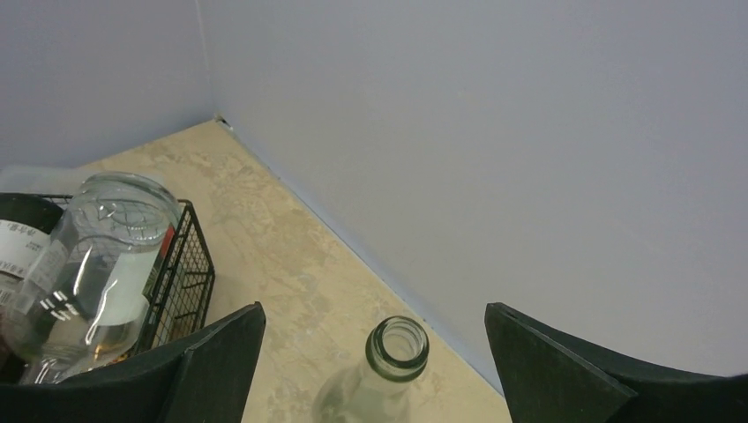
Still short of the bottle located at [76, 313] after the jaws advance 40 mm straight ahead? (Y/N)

Y.

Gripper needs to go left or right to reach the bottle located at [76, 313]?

Left.

